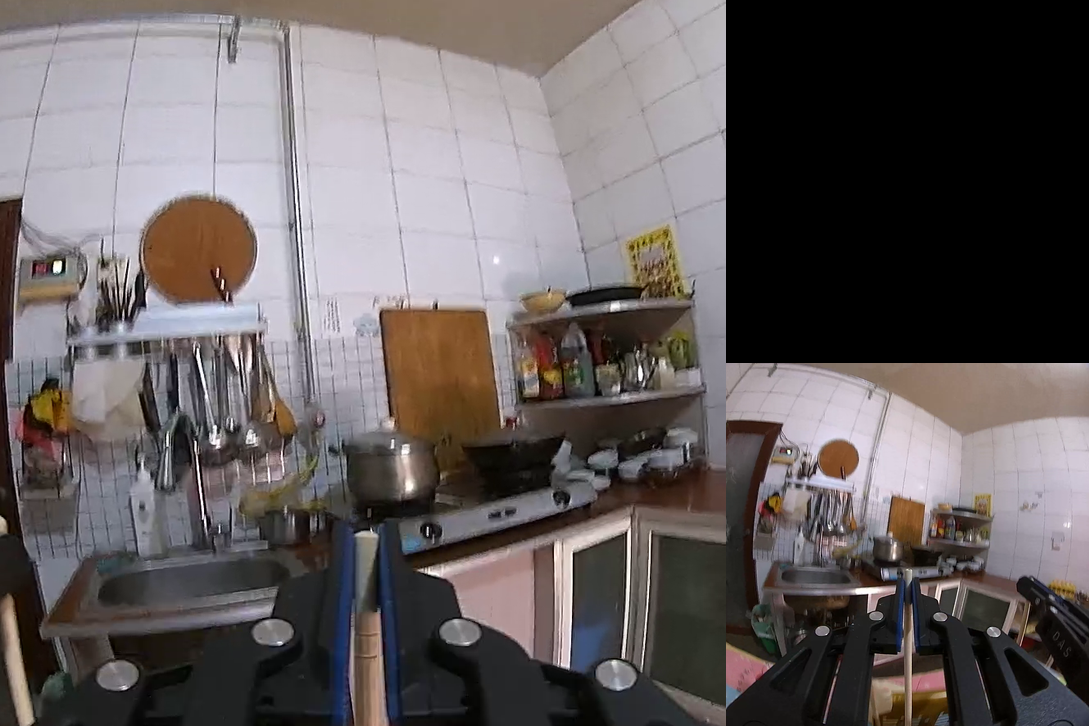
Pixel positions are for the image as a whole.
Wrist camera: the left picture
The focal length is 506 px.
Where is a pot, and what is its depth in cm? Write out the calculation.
Pixel: (389, 467)
Edge pixels: (346, 464), (435, 459)
Span in the image = sqrt((435 - 346)^2 + (464 - 459)^2) = 89 px
Real span: about 22.6 cm
Distance from the camera = focal length * real span / span in the image = 506 * 22.6 / 89 = 128.5 cm
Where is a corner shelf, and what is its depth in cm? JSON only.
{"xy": [612, 399], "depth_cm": 160.0}
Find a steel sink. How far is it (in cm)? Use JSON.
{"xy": [190, 579], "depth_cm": 109.4}
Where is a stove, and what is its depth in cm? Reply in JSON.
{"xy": [496, 520], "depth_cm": 121.0}
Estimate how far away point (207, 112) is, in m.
1.508
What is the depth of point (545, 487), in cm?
135.6
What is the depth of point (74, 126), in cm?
133.1
